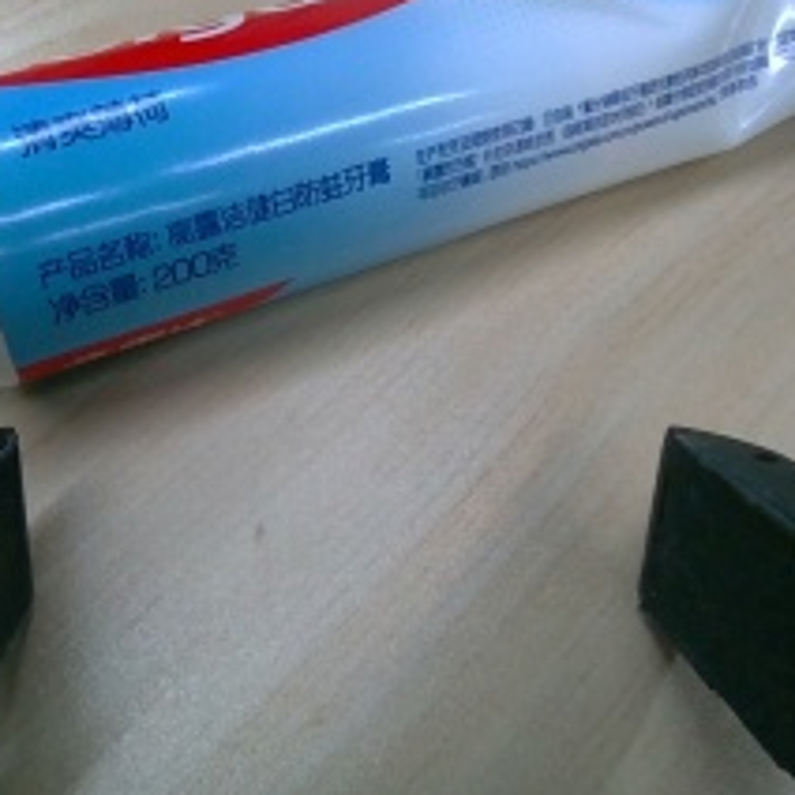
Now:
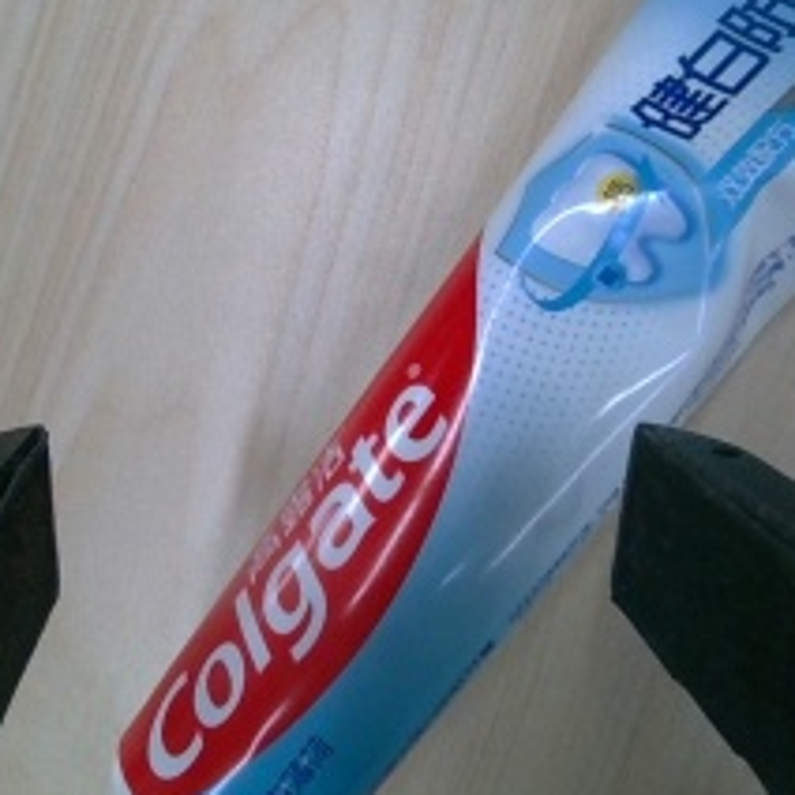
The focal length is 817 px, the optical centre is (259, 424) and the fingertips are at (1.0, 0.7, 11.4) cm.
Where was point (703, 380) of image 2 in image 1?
[678, 74]
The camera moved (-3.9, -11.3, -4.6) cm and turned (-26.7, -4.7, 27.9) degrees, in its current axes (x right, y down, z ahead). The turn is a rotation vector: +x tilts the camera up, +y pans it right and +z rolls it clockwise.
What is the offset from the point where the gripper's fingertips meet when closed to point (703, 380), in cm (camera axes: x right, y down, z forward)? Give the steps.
Match in image 1: (678, 74)
Lens distortion: small
Without the rotation = (678, 74) rotated by (26.7, 4.7, -27.9) degrees = (547, -900)
Shift in y = -900 - 380 = -1280 px
Pixels from centre = -900 - 424 = -1324 px
Depth = (focal length * move down - pixels from centre * move ahead) / shift = (817 * (-11.3) - (-1324) * (-4.6)) / (-1280) = (-9232.1 - 6090.4) / (-1280) = -15322.5 / (-1280) = 12.0 cm
Right of the camera = (x - centre x) * depth / focal length = (703 - 259) * 12.0 / 817 = 6.5 cm
Down from the camera = (y - centre y) * depth / focal length = (380 - 424) * 12.0 / 817 = -0.6 cm
Offset = (right, down, depth) - fingertips = (6.5, -0.6, 12.0) - (1.0, 0.7, 11.4) = (5.5, -1.3, 0.6) cm
Between the fingers? no
